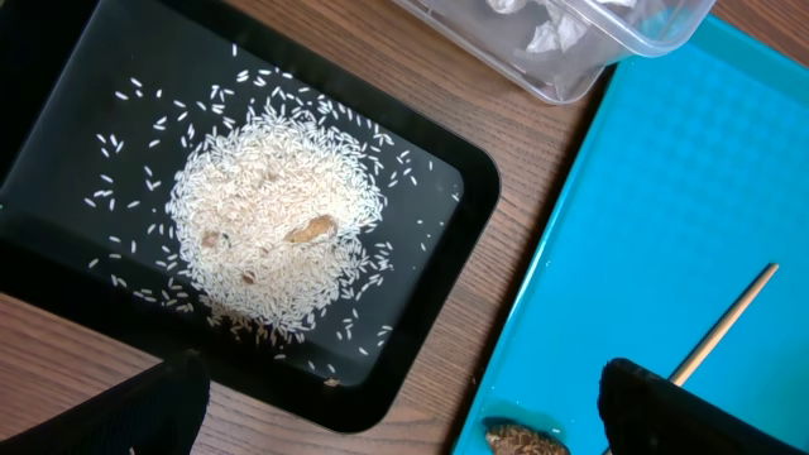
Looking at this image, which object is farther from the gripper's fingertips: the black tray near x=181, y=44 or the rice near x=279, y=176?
the black tray

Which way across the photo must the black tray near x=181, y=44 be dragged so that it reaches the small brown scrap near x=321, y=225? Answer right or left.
right

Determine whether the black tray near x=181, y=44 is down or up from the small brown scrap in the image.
up

